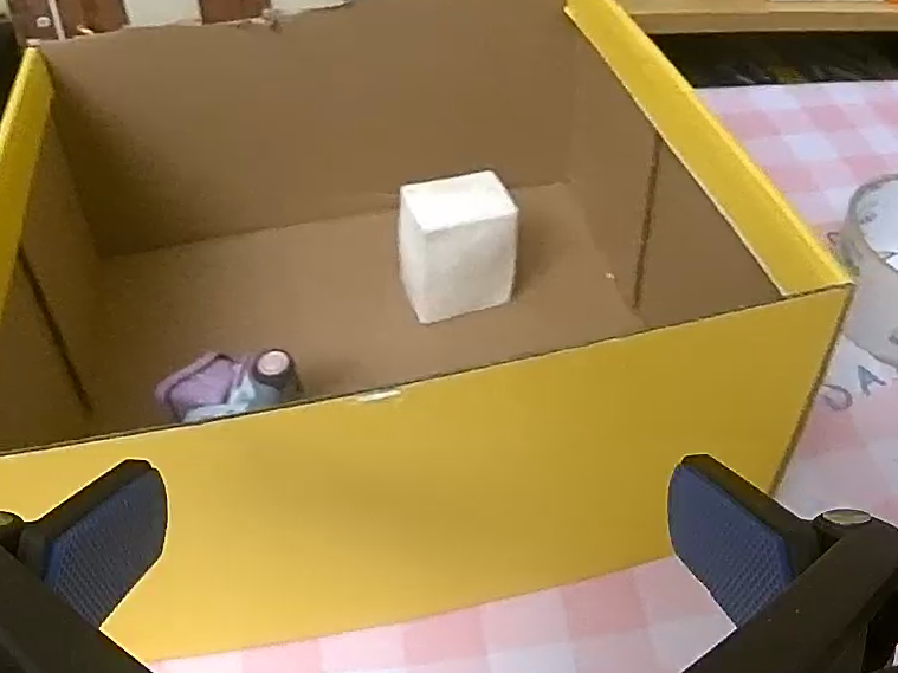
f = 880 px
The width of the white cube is 47 millimeters.
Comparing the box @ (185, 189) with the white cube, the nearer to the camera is the white cube.
